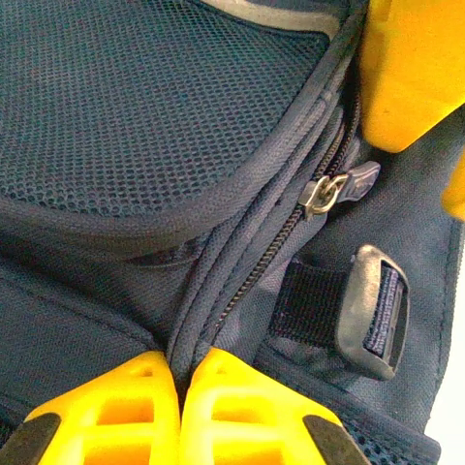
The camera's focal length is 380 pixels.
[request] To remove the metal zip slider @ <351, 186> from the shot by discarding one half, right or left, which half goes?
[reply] right
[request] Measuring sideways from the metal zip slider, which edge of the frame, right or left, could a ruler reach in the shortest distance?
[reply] right
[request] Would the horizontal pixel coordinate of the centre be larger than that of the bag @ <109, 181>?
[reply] yes
